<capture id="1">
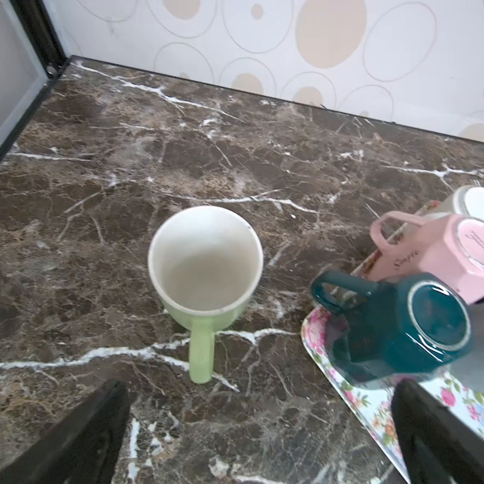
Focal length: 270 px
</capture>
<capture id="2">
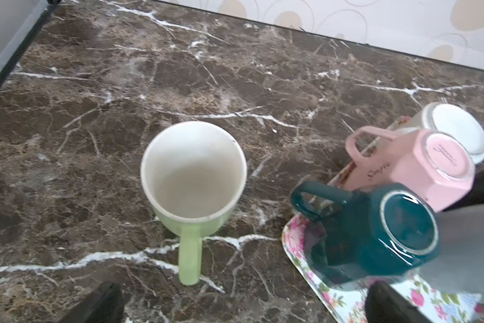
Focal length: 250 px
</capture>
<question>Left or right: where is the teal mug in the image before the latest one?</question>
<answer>right</answer>
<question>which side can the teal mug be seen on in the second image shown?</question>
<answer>right</answer>
